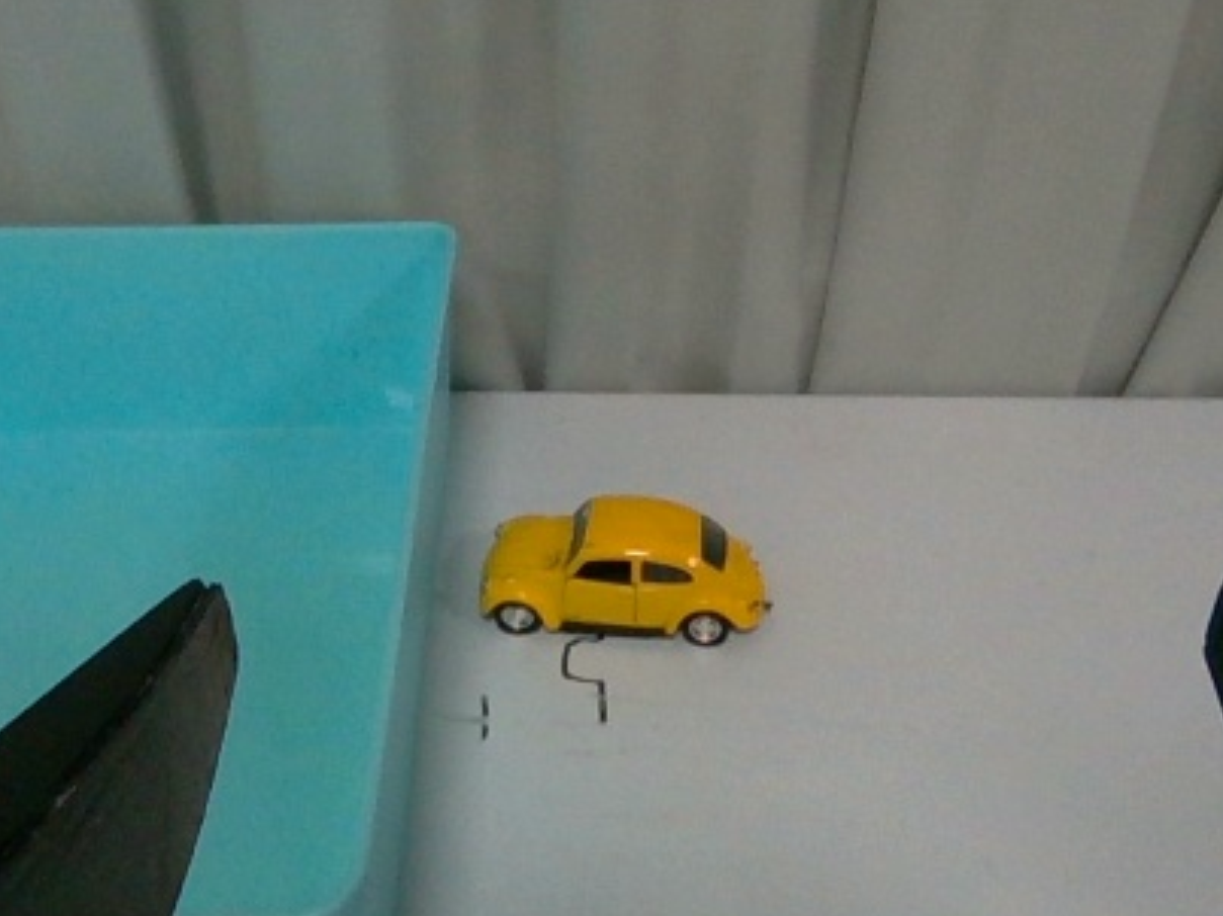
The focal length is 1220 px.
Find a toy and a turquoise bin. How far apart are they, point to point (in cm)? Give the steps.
Toy: at (638, 562), depth ≈ 43.6 cm
Turquoise bin: at (19, 432), depth ≈ 54.7 cm
Gap across the image ≈ 27.9 cm
Depth gap = 54.7 - 43.6 = 11.1 cm
Straight-line distance = √(gap across the image² + depth gap²) = √(27.9² + 11.1²) = 30.0 cm
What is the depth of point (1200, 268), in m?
0.550
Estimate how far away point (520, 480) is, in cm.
53.1
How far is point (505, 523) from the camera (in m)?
0.473
